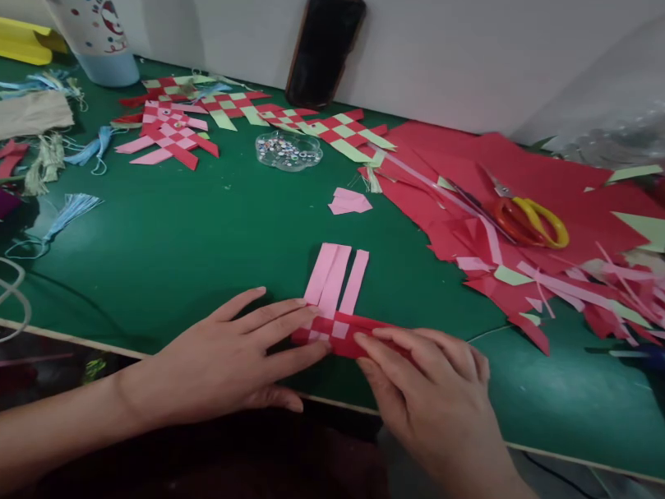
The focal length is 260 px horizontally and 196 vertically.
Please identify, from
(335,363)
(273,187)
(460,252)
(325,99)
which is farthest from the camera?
(325,99)

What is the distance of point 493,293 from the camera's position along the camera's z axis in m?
0.356

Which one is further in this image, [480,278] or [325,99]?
[325,99]

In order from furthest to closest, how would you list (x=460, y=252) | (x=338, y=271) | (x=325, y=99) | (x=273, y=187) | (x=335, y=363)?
1. (x=325, y=99)
2. (x=460, y=252)
3. (x=273, y=187)
4. (x=338, y=271)
5. (x=335, y=363)

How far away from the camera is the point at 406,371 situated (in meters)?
0.229

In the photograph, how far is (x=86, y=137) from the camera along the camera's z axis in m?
0.271

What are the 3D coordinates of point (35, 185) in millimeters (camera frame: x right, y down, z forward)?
(-345, -96, 225)

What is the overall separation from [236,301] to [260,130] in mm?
341

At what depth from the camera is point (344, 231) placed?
332mm

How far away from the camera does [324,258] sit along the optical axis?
0.986ft

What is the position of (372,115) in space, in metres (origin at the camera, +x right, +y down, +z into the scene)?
(0.067, -0.312, 0.458)

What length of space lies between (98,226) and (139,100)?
296 millimetres

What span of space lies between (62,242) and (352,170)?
38.4 cm

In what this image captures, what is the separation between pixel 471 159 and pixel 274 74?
38.4cm

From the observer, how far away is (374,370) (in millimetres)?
239

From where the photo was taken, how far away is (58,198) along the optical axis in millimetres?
230

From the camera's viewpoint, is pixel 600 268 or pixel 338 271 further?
pixel 600 268

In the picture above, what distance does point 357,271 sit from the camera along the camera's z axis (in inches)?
12.21

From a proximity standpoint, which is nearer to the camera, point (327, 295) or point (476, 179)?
point (327, 295)

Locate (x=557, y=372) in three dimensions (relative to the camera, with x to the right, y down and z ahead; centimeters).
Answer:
(22.0, 16.3, 33.8)

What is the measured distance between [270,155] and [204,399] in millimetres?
363

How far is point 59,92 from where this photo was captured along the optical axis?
0.900 feet

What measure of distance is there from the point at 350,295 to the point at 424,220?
0.580ft
